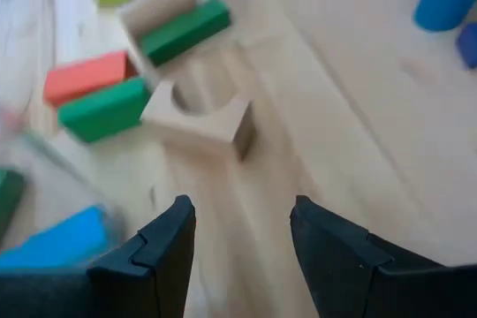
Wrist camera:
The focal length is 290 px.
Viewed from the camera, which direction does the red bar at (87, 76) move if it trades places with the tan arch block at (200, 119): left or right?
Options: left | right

right

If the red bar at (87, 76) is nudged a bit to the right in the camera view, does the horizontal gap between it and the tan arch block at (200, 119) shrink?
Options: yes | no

yes

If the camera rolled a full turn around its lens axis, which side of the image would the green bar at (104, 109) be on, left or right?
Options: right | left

left

